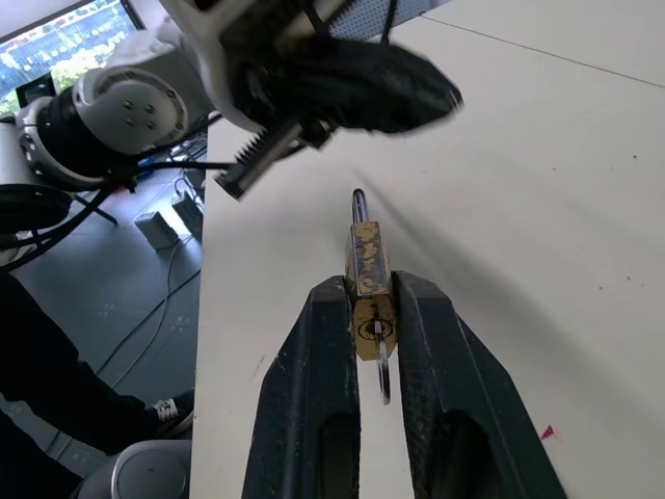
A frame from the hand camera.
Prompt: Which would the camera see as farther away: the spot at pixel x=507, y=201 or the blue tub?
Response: Not visible

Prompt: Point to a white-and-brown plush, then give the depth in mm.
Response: White-and-brown plush not visible

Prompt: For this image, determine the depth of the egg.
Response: Not in frame

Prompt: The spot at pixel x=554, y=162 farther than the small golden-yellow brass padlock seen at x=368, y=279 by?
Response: 186 millimetres

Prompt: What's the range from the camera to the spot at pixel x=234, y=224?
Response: 376 millimetres

